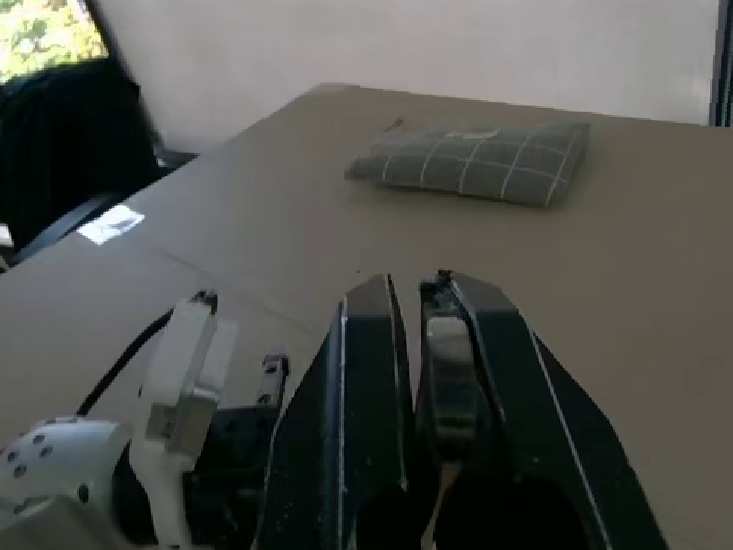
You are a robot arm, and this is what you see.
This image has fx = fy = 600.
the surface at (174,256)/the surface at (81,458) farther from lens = surface at (174,256)
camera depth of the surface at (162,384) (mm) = 225
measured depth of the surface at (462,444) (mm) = 63
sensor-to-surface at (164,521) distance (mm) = 237
